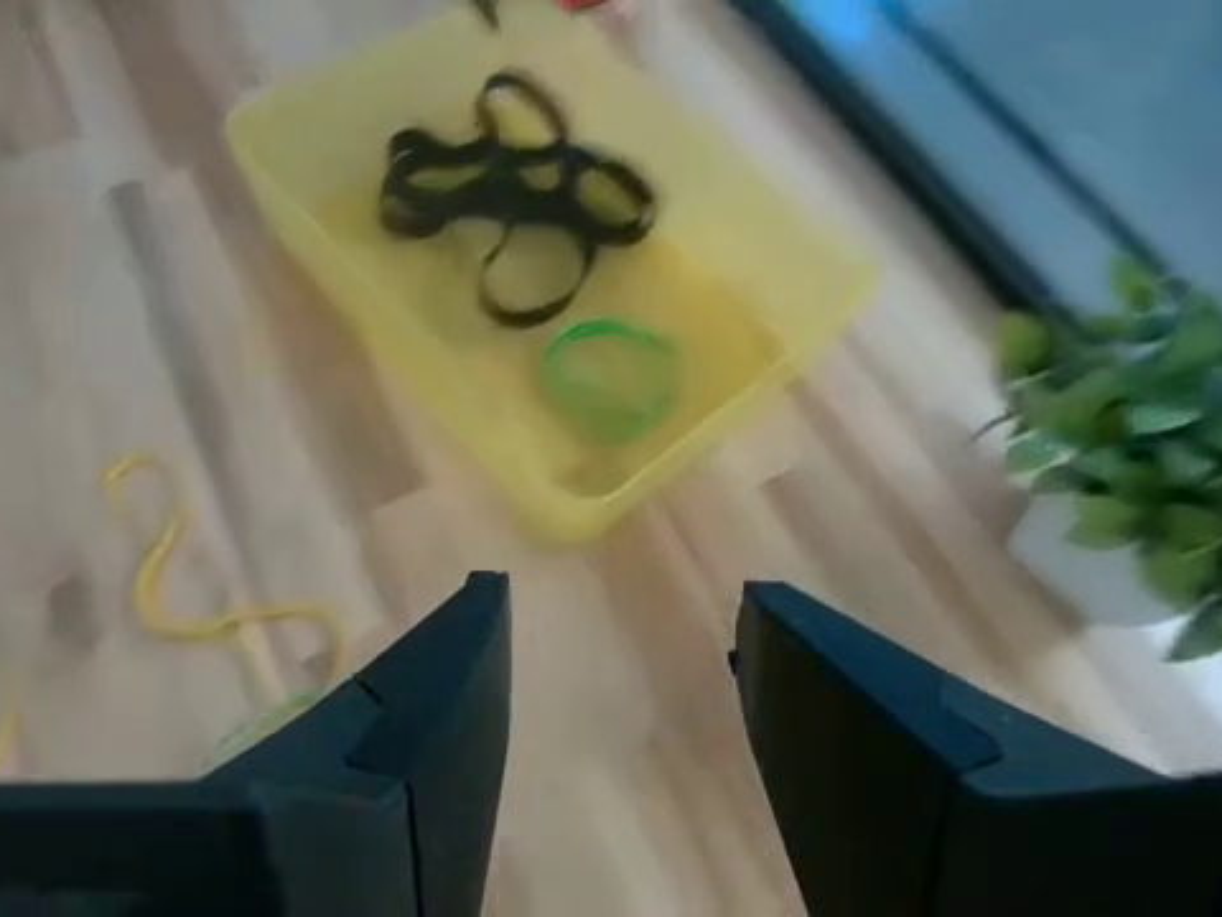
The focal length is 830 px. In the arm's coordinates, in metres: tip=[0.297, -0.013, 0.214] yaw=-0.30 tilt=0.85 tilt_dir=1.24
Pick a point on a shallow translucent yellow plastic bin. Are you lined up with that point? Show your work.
Shallow translucent yellow plastic bin: at (747, 278)
Spot straight below the gripper: (562, 799)
Gap right in the picture ≈ 0.094 m
Gap up in the picture ≈ 0.248 m
Picture right, in the arm's axes = (cos(yaw), sin(yaw)) = (cos(-0.30), sin(-0.30)) = (0.955, -0.296)
Picture up, in the arm's axes = (-sin(yaw), cos(yaw)) = (0.296, 0.955)
Move = gap right · picture right + gap up · picture up = 0.094 · (0.955, -0.296) + 0.248 · (0.296, 0.955) = (0.163, 0.209) m
Target = tip + move = (0.297, -0.013) + (0.163, 0.209) = (0.460, 0.196) m
Length of the move = √(0.163² + 0.209²) = 0.265 m
Lined up (within 0.02 m)? 0.265 ≥ 0.02, so no
